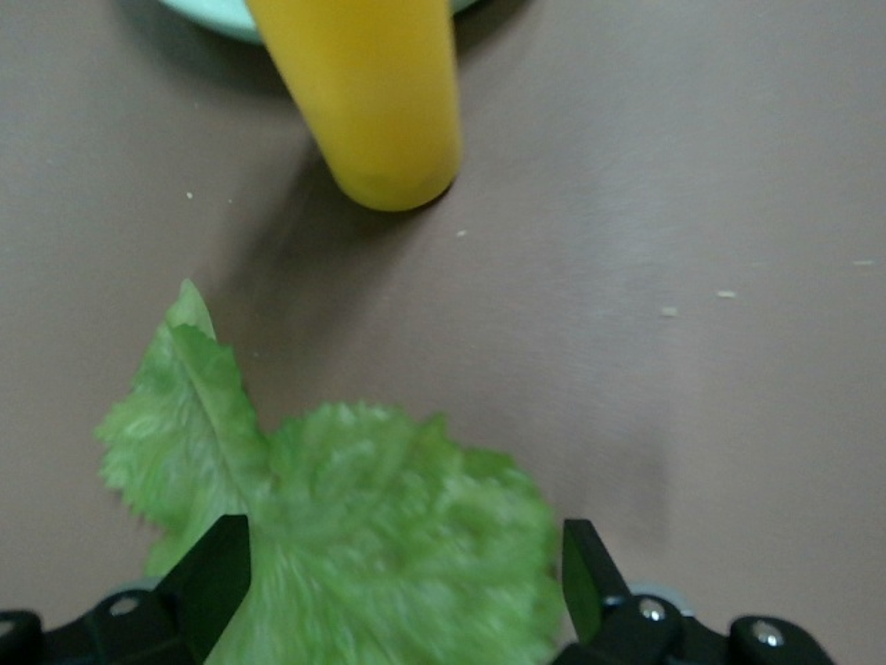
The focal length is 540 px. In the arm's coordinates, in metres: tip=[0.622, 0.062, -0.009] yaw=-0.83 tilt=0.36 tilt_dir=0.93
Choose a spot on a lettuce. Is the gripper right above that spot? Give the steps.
Lettuce: pixel (404, 543)
Going straight down, the gripper lands at: (411, 530)
Gap right in the picture ≈ -0.001 m
Gap up in the picture ≈ -0.002 m
Picture right, in the arm's axes = (cos(yaw), sin(yaw)) = (cos(-0.83), sin(-0.83)) = (0.675, -0.738)
Picture up, in the arm's axes = (-sin(yaw), cos(yaw)) = (0.738, 0.675)
Move = gap right × picture right + gap up × picture up = -0.001 × (0.675, -0.738) + (-0.002) × (0.738, 0.675) = (-0.002, -0.001) m
Target = tip + move = (0.622, 0.062) + (-0.002, -0.001) = (0.620, 0.061) m
Distance to move = √((-0.002)² + (-0.001)²) = 0.002 m
Lined up (within 0.02 m)? 0.002 < 0.02, so yes
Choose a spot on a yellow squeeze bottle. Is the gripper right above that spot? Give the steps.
Yellow squeeze bottle: pixel (367, 65)
Going straight down, the gripper lands at: (411, 530)
Gap right in the picture ≈ -0.001 m
Gap up in the picture ≈ 0.108 m
Picture right, in the arm's axes = (cos(yaw), sin(yaw)) = (cos(-0.83), sin(-0.83)) = (0.675, -0.738)
Picture up, in the arm's axes = (-sin(yaw), cos(yaw)) = (0.738, 0.675)
Move = gap right × picture right + gap up × picture up = -0.001 × (0.675, -0.738) + 0.108 × (0.738, 0.675) = (0.079, 0.074) m
Target = tip + move = (0.622, 0.062) + (0.079, 0.074) = (0.701, 0.136) m
Distance to move = √(0.079² + 0.074²) = 0.108 m
Lined up (within 0.02 m)? 0.108 ≥ 0.02, so no
